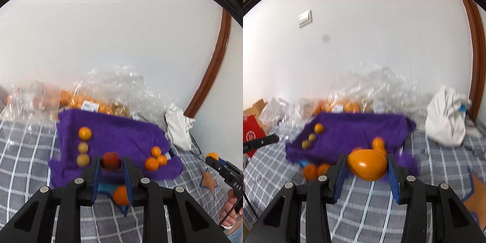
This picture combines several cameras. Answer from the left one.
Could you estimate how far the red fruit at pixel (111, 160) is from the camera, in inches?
Roughly 4.5 inches.
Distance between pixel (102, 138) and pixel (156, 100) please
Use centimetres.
Roughly 32.3 centimetres.
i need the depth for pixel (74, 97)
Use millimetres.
Roughly 379 millimetres.
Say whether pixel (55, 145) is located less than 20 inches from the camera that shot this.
Yes.
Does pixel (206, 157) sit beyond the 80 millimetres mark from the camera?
Yes.
